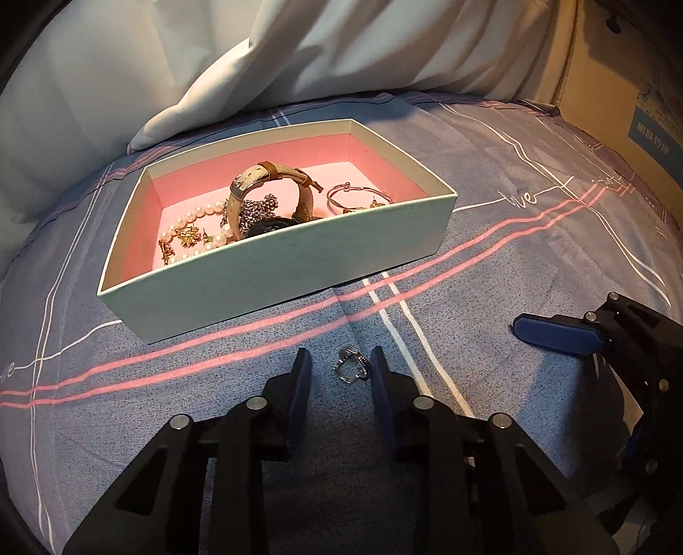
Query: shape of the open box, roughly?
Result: Rectangular
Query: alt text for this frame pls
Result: Robot gripper reaching for a ring on a bed
Query: Looking at this photo, what's the depth of the beige-strapped watch at pixel column 273, row 188? Give it in cm.
Result: 21.7 centimeters
Query: Distance from camera: which is greater, the blue bedsheet at pixel column 512, row 255 or the spot at column 369, row 502?
Result: the blue bedsheet at pixel column 512, row 255
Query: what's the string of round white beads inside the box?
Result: It's a pearl-style piece of jewelry.
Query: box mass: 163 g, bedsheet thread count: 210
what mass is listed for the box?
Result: 163 g
